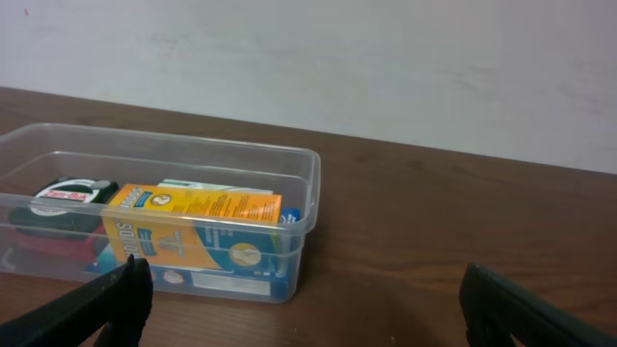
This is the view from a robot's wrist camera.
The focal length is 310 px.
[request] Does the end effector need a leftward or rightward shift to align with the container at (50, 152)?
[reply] The container at (50, 152) is positioned to the gripper's left.
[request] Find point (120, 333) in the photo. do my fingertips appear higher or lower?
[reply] The fingertips are higher in the photo.
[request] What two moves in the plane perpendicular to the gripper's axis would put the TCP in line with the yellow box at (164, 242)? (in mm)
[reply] The sideways and vertical offset from the gripper's axis to the yellow box at (164, 242) is 112 millimetres to the left and 81 millimetres down.
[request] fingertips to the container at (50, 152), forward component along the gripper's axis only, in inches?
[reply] The gripper's remaining advance to be level with the container at (50, 152) is 9.6 inches.
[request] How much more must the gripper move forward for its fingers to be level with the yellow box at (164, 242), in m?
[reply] The gripper's remaining advance to be level with the yellow box at (164, 242) is 0.128 metres.
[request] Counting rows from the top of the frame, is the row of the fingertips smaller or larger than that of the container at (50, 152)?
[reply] The row number is larger for the fingertips.
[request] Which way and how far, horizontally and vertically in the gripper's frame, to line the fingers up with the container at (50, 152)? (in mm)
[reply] To center the container at (50, 152) on the tool axis, the gripper moves 281 millimetres to the left and 50 millimetres down.
